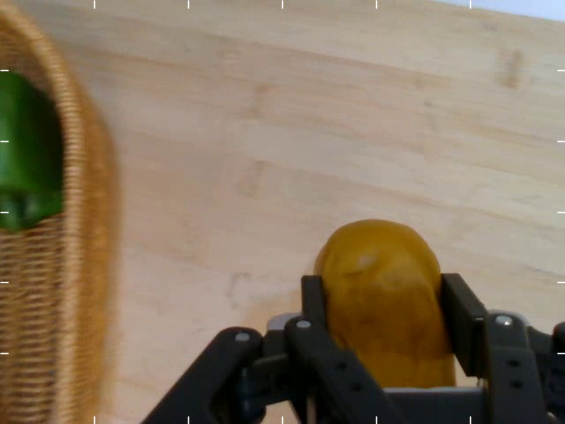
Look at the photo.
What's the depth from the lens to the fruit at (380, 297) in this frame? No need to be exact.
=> 0.16 meters
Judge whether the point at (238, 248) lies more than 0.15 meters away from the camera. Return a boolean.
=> True
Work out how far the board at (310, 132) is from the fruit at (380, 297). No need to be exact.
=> 0.18 meters
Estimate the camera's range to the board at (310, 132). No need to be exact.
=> 0.33 meters
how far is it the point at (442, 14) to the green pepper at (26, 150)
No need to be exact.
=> 0.25 meters
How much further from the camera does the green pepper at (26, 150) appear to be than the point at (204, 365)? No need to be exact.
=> 0.17 meters
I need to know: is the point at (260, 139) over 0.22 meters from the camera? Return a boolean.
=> True
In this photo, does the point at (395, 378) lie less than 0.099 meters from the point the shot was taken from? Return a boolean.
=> False
